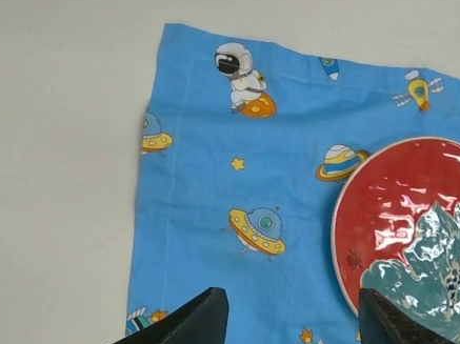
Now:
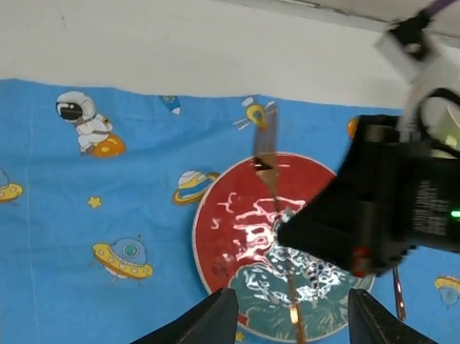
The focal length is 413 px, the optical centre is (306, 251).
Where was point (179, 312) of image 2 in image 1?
[303, 298]
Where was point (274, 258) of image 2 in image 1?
[413, 257]
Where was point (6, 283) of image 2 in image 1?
[143, 235]
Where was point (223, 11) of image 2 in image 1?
out of view
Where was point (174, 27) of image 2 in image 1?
out of view
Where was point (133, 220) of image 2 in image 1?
[272, 190]
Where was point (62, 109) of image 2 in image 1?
[220, 61]
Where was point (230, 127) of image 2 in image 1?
[388, 102]
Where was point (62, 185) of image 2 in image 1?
[209, 142]
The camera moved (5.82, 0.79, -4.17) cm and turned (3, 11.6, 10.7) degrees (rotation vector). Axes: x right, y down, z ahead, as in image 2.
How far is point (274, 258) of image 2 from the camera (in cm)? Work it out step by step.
In image 1: (413, 257)
Lens distortion: small
With the camera's turn undone = (413, 257) rotated by (-3, -11.6, -10.7) degrees = (329, 266)
Disparity in x = 329 - 274 = 55 px
Pixels from centre = 329 - 306 = 23 px
Depth = (focal length · move right - pixels from centre · move ahead) / disparity = (413 · 5.82 - 23 · (-4.17)) / 55 = (2403.66 - (-95.91)) / 55 = 2499.57 / 55 = 45.4 cm
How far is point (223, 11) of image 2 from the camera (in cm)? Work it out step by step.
In image 1: out of view, so can't triangulate
Estimated depth ≈ 52.1 cm
